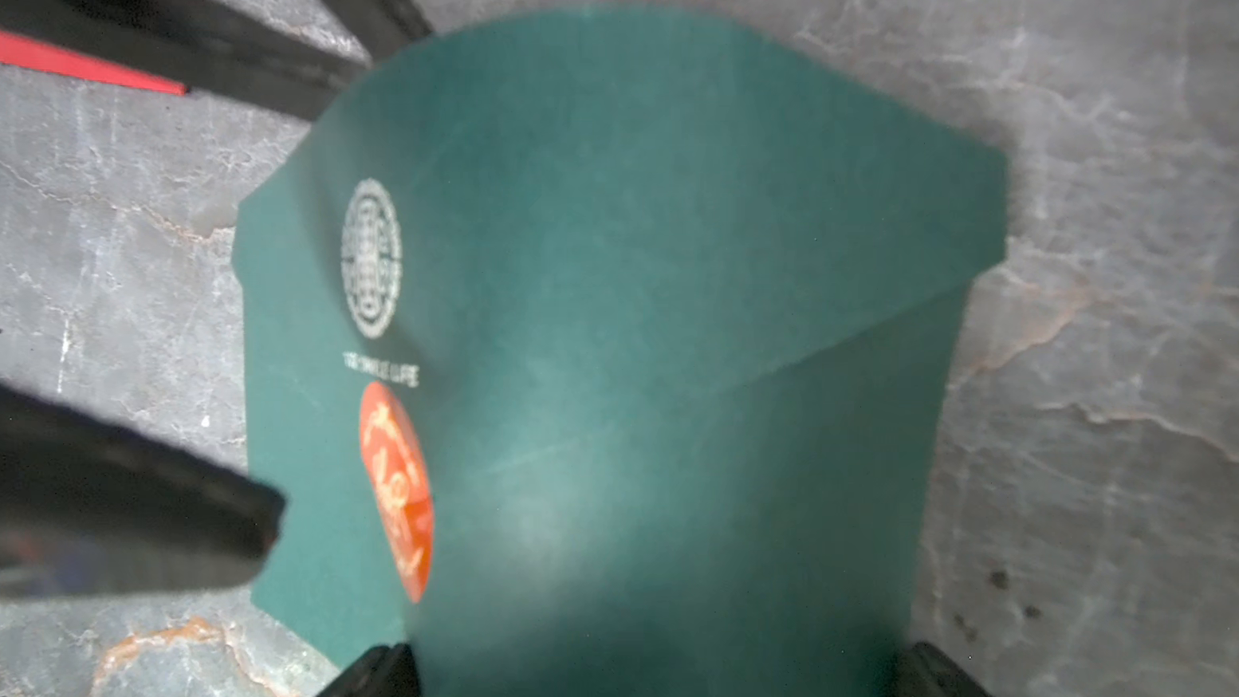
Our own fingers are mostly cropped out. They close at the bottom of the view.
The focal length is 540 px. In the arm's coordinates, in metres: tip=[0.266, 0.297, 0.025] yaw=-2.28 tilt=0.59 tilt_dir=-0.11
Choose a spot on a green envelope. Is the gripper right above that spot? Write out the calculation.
Green envelope: at (650, 265)
Spot straight below the gripper: (687, 628)
Error right in the picture: about 0.008 m, after correcting for the viewing angle (in raw pixels, the point is left of the landing spot)
Error up in the picture: about 0.063 m
Picture right, in the arm's axes = (cos(yaw), sin(yaw)) = (cos(-2.28), sin(-2.28)) = (-0.651, -0.759)
Picture up, in the arm's axes = (-sin(yaw), cos(yaw)) = (0.759, -0.651)
Move = error right * picture right + error up * picture up = 0.008 * (-0.651, -0.759) + 0.063 * (0.759, -0.651) = (0.043, -0.047) m
New position = tip + move = (0.266, 0.297) + (0.043, -0.047) = (0.309, 0.250) m
Distance to move = sqrt(0.043^2 + (-0.047)^2) = 0.064 m
Lined up (within 0.02 m)? 0.064 >= 0.02, so no
